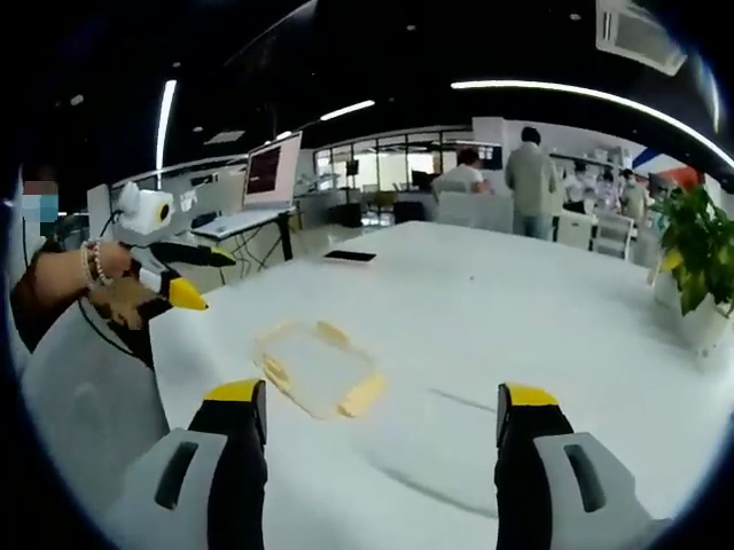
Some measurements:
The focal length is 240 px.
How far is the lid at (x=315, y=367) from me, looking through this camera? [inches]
approximately 11.2 in
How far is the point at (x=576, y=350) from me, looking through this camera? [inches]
approximately 10.2 in
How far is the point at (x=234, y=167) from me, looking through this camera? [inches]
approximately 177.6 in
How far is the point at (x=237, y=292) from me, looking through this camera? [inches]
approximately 19.7 in
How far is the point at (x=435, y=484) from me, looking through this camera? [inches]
approximately 5.5 in
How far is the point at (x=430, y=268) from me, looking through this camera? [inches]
approximately 23.1 in
